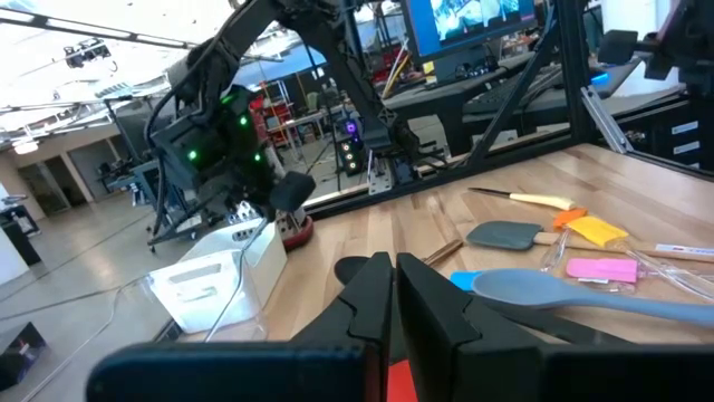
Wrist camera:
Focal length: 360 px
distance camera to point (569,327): 28.9 cm.
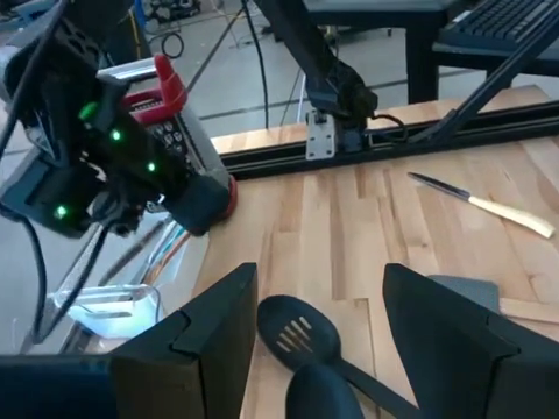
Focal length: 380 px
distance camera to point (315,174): 65.4 cm.
